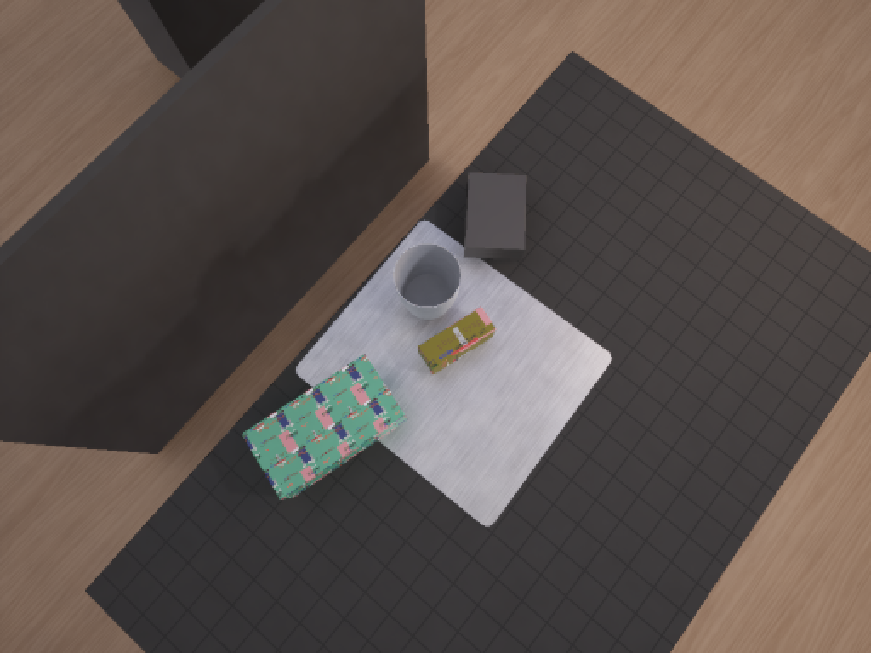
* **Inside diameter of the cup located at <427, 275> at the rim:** 0.09 meters
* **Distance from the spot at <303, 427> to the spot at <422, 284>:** 0.28 meters
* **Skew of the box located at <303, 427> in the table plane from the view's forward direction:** 56 deg
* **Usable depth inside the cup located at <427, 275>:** 0.10 meters
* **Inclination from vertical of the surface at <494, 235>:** 90 deg
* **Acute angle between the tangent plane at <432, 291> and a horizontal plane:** 0 deg
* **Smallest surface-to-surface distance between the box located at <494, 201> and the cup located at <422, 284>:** 0.04 meters
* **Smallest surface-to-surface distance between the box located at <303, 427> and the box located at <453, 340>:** 0.07 meters
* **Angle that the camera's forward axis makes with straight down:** 14 deg
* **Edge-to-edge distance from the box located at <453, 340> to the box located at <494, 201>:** 0.09 meters
